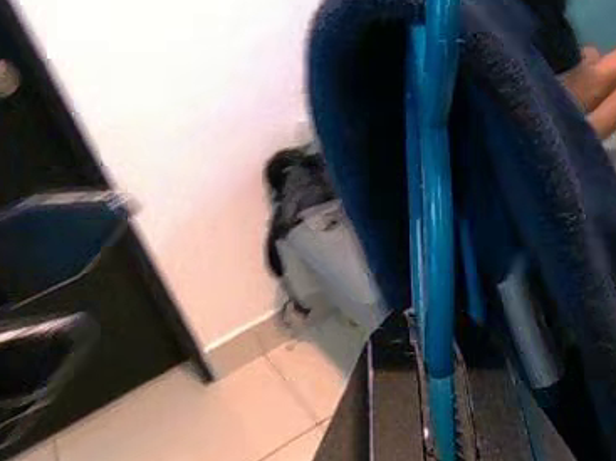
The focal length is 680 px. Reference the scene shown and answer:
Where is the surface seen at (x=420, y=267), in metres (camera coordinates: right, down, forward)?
(0.015, 0.005, 0.088)

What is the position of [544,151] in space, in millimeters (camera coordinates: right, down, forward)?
(32, -11, 90)

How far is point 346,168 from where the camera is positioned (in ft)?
0.375

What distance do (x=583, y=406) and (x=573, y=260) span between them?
0.028 metres

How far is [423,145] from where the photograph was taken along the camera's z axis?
86mm

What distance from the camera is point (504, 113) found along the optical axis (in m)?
0.090

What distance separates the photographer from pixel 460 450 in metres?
0.073

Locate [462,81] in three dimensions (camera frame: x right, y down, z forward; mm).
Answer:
(21, -20, 91)

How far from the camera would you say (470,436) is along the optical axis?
7.4 cm

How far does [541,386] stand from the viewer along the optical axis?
10.3cm

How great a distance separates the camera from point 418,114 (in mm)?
87

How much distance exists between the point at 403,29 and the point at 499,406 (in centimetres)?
5.4

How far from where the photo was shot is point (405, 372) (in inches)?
3.21

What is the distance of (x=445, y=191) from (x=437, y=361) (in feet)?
0.070

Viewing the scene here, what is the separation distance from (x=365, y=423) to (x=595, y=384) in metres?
0.048

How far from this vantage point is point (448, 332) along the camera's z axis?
8.3 centimetres
